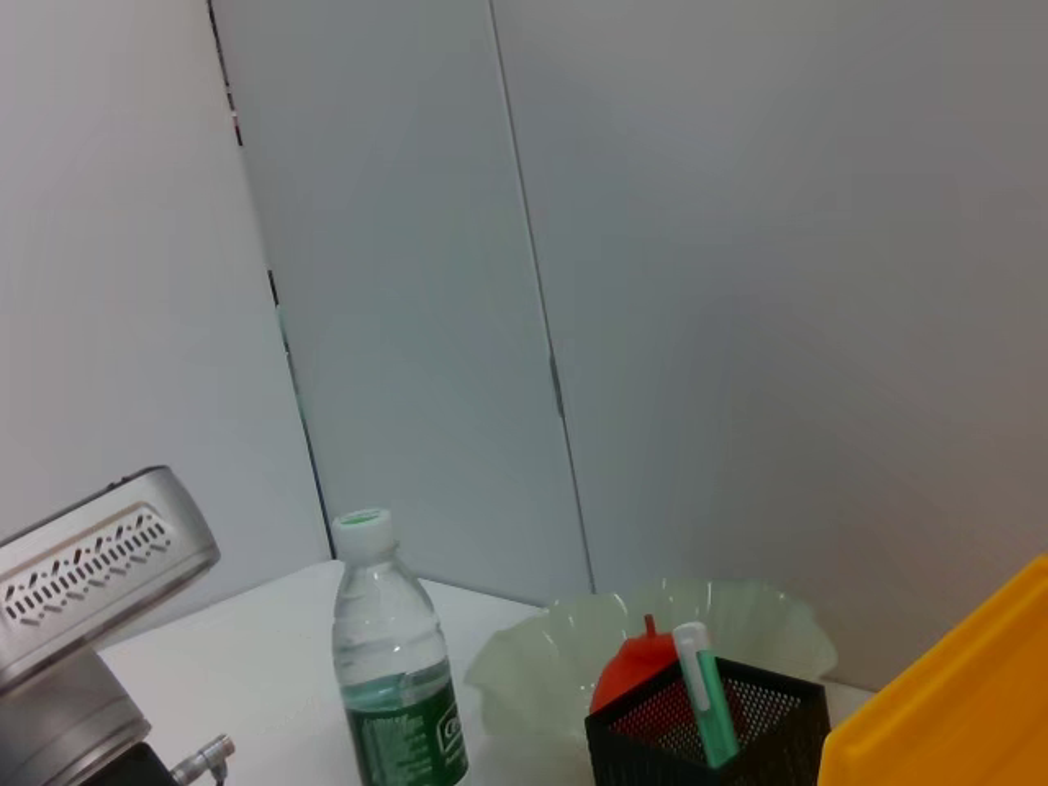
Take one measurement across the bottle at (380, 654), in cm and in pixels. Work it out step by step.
Actual size ≈ 5.9 cm
Edges: (334, 663), (445, 642)
Apparent size = √((445 − 334)² + (663 − 642)²) = 113 px
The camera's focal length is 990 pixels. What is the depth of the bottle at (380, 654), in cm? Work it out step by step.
Distance from the camera = focal length × actual size / apparent size = 990 × 5.9 / 113 = 51.7 cm
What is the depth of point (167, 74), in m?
0.958
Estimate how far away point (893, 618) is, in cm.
58.5
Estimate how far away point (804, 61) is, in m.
0.536
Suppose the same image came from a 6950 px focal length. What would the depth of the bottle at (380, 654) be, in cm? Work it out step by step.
Distance from the camera = focal length × actual size / apparent size = 6950 × 5.9 / 113 = 362.9 cm
